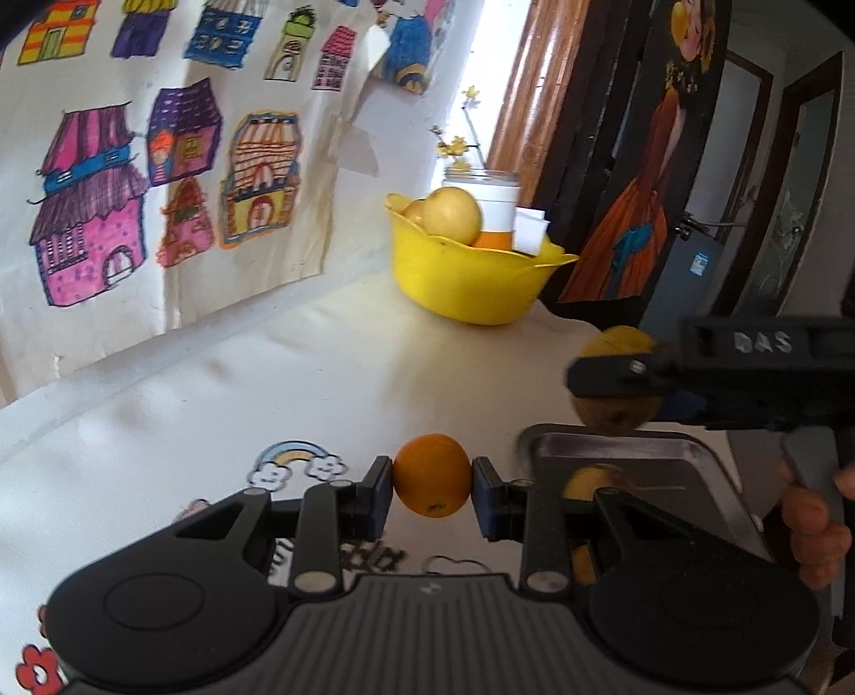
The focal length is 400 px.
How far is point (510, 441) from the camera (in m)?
0.28
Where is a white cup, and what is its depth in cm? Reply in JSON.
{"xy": [494, 206], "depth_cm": 35.9}
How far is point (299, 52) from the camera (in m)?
0.21
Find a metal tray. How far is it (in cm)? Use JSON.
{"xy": [663, 471], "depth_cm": 28.0}
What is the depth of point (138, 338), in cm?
20.6
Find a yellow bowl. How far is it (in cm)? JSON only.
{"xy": [471, 278], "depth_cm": 36.0}
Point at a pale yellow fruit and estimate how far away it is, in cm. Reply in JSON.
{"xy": [452, 213], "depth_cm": 32.2}
